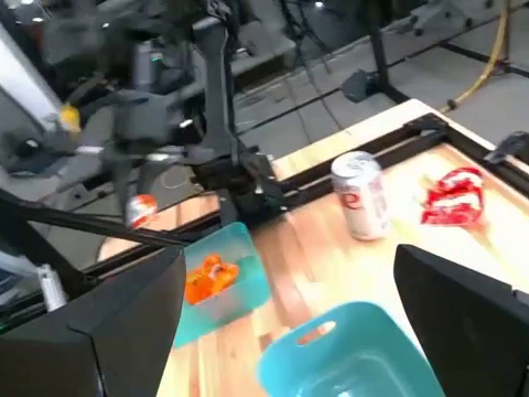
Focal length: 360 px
Report the horizontal and vertical correction that brings the gripper in line with the big teal bin located at (363, 362). Answer in millimeters. Digits only. Use signs: + is left and up.
=> [-102, -253]
Along the tool's pointing axis, how far past the tip is the big teal bin located at (363, 362)? Answer in millimeters. Digits only.
=> 210
